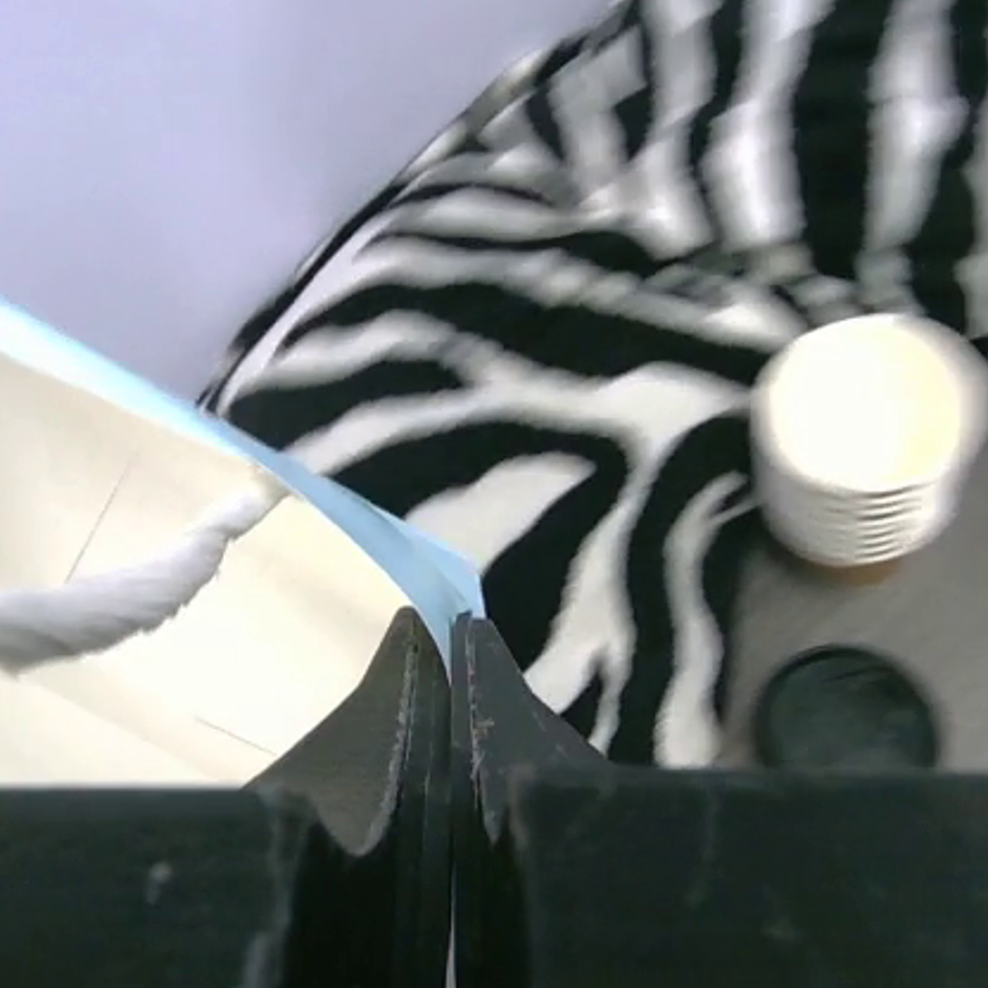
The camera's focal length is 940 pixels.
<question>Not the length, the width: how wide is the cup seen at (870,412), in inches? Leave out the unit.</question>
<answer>3.9</answer>
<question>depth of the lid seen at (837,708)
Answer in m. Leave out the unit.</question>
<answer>0.448</answer>
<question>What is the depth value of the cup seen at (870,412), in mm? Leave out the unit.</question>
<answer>416</answer>
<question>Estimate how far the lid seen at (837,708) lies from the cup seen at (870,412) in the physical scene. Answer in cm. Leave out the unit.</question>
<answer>14.3</answer>
